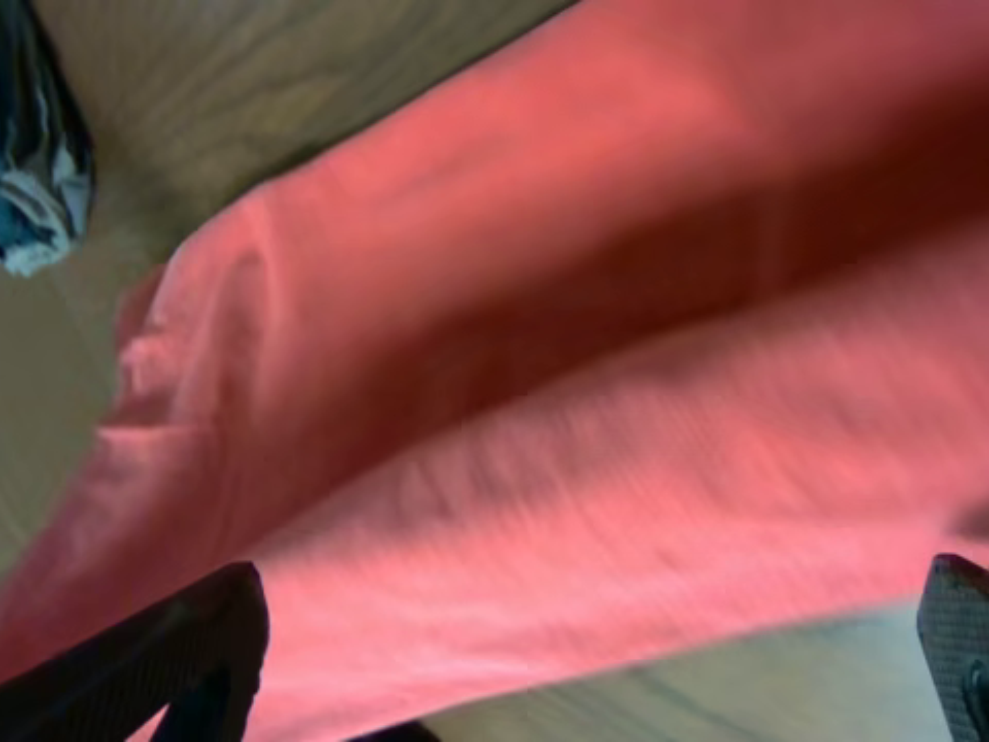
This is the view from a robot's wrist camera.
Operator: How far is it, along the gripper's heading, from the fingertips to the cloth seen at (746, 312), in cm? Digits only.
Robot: 6.2
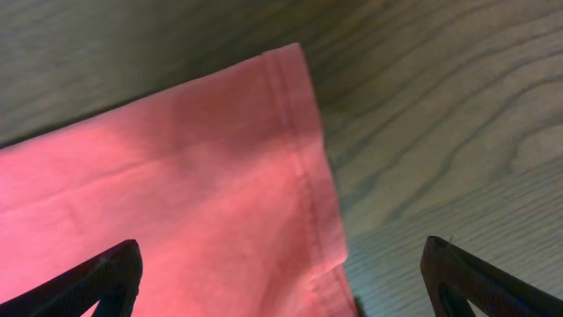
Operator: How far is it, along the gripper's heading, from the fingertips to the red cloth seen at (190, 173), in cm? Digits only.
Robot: 6.1
